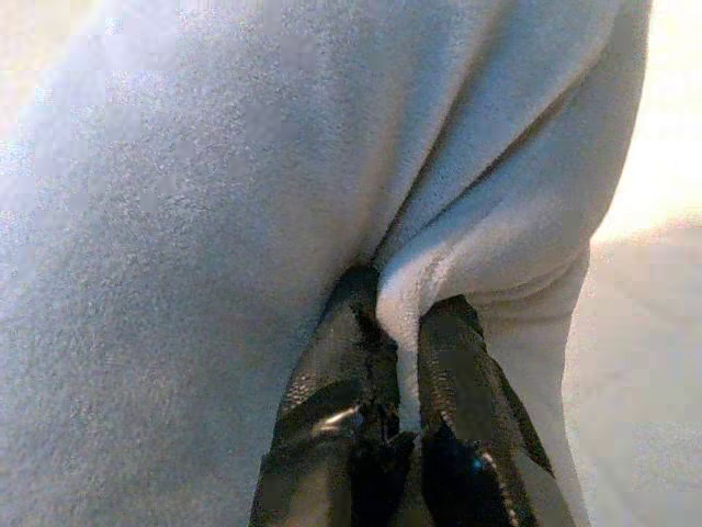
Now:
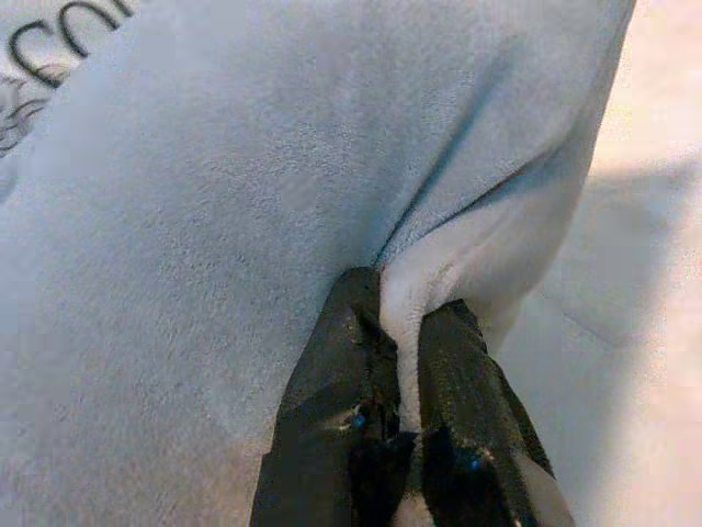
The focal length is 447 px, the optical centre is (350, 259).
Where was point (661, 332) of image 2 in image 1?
hidden
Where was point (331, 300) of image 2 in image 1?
on the gripper
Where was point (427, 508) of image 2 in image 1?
on the gripper
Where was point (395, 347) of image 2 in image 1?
on the gripper
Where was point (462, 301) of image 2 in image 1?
on the gripper
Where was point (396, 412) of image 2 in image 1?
on the gripper
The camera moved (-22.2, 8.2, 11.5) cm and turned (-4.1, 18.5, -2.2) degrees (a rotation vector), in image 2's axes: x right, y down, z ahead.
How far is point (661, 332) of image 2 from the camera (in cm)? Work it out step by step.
In image 1: hidden, so can't triangulate
Depth ≈ 24.3 cm
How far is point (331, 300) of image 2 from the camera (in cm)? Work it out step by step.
In image 1: it moves with the camera, so can't triangulate
Depth ≈ 8.3 cm
